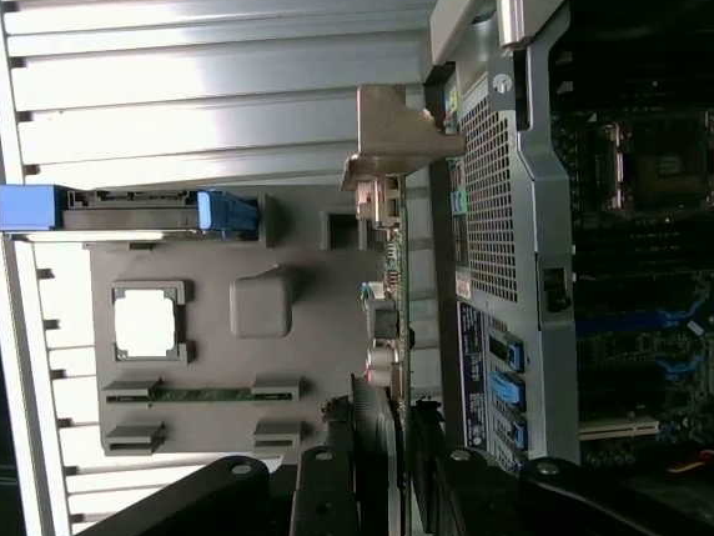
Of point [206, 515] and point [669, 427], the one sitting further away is point [669, 427].
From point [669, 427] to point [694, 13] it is 29.9 centimeters.
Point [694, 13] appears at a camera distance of 32.7 centimeters.
